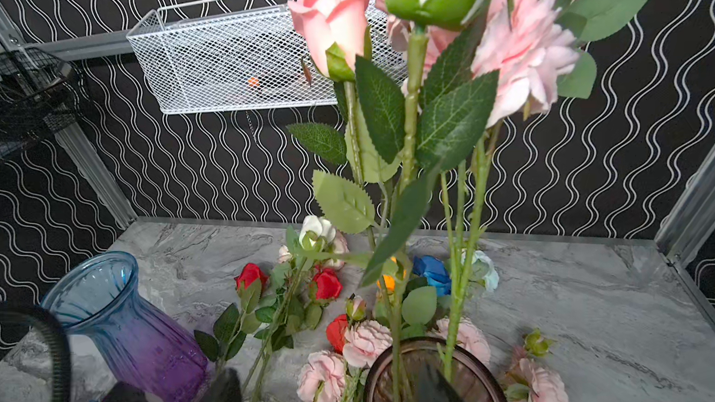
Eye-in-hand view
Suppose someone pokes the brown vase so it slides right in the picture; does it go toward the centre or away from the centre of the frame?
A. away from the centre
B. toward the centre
A.
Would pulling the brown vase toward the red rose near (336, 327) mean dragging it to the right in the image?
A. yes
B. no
B.
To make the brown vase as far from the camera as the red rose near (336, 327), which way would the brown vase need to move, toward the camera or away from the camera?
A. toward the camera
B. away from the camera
B.
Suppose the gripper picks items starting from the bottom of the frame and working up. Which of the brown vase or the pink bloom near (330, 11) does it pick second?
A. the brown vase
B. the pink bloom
B.
